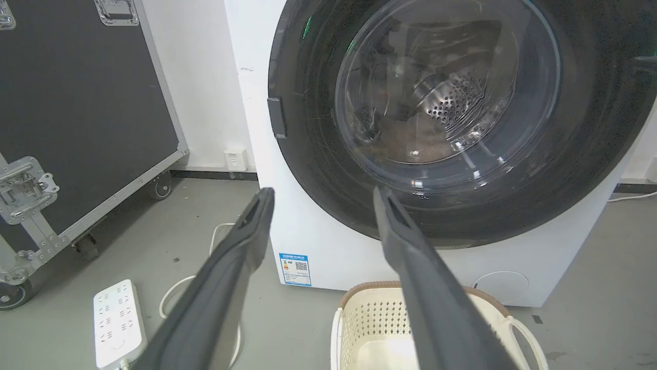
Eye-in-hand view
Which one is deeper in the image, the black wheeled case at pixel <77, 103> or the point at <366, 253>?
The black wheeled case at pixel <77, 103>
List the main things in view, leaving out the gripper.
Washing machine, basket, power strip, cable, wheeled black case, wall socket
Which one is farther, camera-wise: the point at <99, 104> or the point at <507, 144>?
The point at <99, 104>
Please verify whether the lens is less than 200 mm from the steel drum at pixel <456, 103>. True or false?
False
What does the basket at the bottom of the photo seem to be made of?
Plastic
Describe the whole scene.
A white front-loading machine with a large, dark round door stands against a white wall on a grey floor, with a pale basket in front of it. To the left are a black case with metal edges and wheels, and a white power strip with a cable nearby. Two dark gripper fingers reach in from the bottom of the view.
